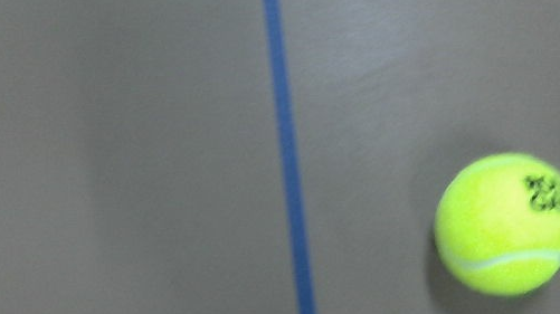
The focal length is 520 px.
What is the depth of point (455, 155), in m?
0.282
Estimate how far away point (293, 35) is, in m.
0.295
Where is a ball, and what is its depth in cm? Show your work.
Position in the image: (506, 213)
Edge pixels: (461, 282), (551, 166)
Size in pixels = √((551 - 461)² + (282 - 166)²) = 147 px
Real size ≈ 6.9 cm
Depth = focal length × real size / size in pixels = 520 × 6.9 / 147 = 24.4 cm
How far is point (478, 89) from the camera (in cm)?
29.0
